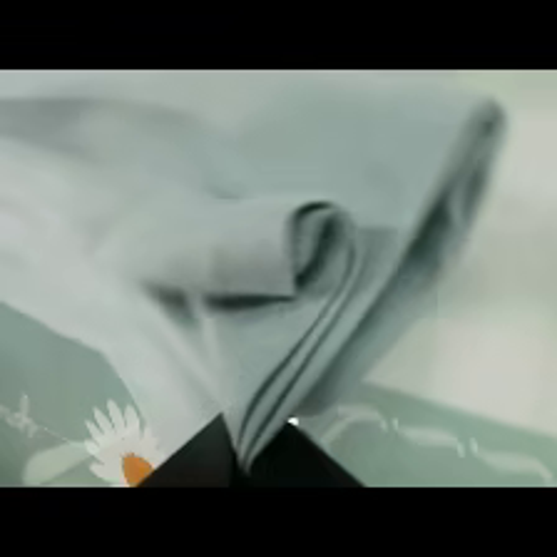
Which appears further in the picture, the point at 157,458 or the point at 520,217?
the point at 157,458

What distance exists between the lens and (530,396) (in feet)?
0.729

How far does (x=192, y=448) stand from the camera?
15.3 cm

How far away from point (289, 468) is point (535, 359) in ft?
0.410

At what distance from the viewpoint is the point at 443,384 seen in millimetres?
234

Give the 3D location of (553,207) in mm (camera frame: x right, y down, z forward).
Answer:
(103, -34, 190)

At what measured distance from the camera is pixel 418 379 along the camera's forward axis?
0.238m

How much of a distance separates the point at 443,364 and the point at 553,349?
39mm

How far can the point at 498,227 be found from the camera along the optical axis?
199 millimetres

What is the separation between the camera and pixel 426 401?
0.239 metres

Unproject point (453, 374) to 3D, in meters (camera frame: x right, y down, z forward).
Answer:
(0.086, 0.026, 0.230)

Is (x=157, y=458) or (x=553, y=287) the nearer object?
(x=553, y=287)

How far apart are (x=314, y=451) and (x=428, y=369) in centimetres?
10.1

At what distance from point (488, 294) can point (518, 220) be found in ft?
0.098

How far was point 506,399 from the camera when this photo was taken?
227 mm

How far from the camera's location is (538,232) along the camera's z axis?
0.196 metres

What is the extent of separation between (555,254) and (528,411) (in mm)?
67

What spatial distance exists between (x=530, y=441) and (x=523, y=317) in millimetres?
54

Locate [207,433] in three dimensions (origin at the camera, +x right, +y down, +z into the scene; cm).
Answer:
(-1.0, 3.6, 16.4)

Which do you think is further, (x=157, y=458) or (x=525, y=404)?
(x=157, y=458)

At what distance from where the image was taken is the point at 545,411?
22.1 centimetres
